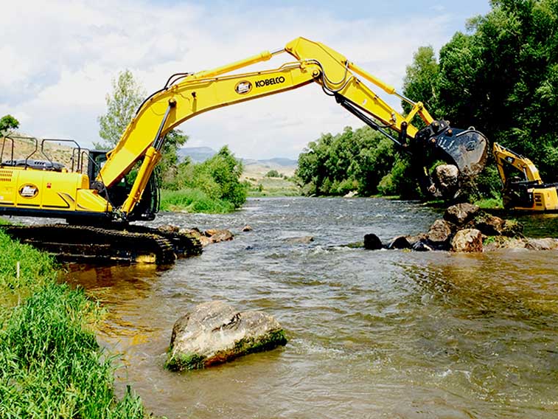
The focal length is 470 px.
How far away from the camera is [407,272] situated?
1136 centimetres

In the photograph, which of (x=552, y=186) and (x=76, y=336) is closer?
(x=76, y=336)

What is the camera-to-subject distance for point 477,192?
3143cm

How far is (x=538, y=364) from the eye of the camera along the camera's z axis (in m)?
5.45

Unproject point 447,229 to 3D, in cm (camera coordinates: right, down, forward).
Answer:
(585, 71, 1614)

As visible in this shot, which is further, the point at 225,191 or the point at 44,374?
the point at 225,191

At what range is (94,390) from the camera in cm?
407

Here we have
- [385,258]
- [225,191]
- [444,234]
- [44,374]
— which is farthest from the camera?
[225,191]

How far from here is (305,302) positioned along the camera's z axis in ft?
28.3

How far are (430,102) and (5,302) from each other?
4423 centimetres

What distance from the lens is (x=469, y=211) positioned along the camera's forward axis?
16.9 meters

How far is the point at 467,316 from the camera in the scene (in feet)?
24.4

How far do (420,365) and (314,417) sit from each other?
1.80 meters

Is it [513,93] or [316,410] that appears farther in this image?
[513,93]

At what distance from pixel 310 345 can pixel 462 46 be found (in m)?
37.2

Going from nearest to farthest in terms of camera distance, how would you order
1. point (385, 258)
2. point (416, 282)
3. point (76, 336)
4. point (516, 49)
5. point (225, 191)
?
1. point (76, 336)
2. point (416, 282)
3. point (385, 258)
4. point (516, 49)
5. point (225, 191)

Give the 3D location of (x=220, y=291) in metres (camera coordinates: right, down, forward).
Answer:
(-1.15, 1.64, 9.40)

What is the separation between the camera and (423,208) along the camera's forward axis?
34221 millimetres

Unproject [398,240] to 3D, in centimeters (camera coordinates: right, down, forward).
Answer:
(408, 107, 1589)

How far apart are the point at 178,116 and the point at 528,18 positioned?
28.4 meters

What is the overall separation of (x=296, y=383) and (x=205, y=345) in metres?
1.21

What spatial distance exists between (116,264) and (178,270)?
1774mm

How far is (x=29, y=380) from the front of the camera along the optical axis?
160 inches
